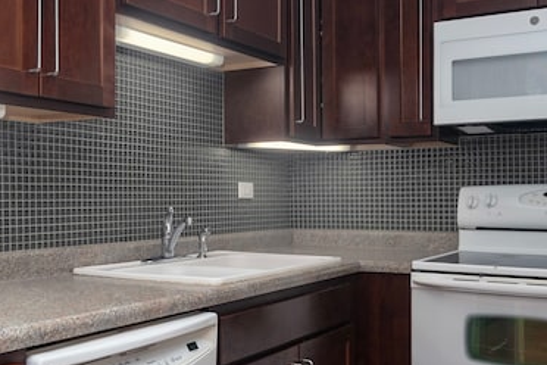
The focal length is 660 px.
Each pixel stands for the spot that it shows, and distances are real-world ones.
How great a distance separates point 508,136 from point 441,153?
281mm

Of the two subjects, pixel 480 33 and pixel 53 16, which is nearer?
pixel 53 16

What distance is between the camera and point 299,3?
2664 mm

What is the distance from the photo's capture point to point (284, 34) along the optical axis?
2561 millimetres

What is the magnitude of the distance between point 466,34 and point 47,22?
157 cm

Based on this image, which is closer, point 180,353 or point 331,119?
point 180,353

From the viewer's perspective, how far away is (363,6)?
2721mm

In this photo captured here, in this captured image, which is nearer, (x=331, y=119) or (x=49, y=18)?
(x=49, y=18)

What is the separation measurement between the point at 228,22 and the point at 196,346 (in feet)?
3.71

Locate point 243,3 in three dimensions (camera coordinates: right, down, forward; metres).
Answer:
(-0.10, -0.62, 2.29)

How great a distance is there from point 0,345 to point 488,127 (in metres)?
2.01

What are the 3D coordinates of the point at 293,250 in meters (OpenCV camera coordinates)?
(0.09, 0.30, 2.83)

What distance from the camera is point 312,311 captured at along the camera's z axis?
2.09m

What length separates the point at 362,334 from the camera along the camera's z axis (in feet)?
7.85

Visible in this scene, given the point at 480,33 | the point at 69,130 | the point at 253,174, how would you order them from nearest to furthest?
the point at 69,130 → the point at 480,33 → the point at 253,174

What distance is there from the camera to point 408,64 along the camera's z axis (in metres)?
2.62

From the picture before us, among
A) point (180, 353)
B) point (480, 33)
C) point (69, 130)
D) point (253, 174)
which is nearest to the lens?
point (180, 353)

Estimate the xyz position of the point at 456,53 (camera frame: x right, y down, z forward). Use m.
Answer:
(0.69, -0.48, 2.48)

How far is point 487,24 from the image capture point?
2435mm

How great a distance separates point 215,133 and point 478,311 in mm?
1235

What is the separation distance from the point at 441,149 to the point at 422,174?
0.44 feet

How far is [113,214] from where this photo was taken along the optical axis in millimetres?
2162

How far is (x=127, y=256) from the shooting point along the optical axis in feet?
7.16
